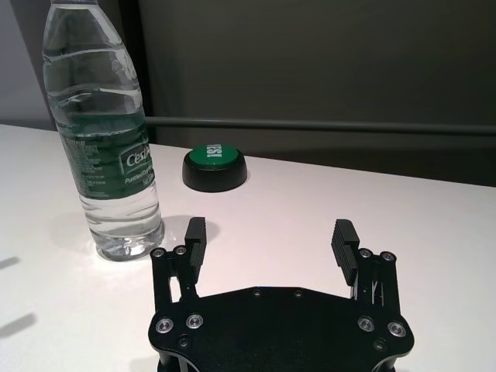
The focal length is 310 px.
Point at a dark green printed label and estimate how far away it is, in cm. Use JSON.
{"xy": [111, 166], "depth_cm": 22.5}
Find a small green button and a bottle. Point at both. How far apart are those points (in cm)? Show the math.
Small green button: at (211, 155), depth ≈ 38.0 cm
Bottle: at (94, 93), depth ≈ 19.9 cm
Offset across the image ≈ 5.8 cm
Depth offset = 38.0 - 19.9 = 18.1 cm
Total distance = sqrt(offset across the image^2 + depth offset^2) = sqrt(5.8^2 + 18.1^2) = 19.0 cm
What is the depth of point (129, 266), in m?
0.273
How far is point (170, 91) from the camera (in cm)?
91.2
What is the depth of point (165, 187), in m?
0.391
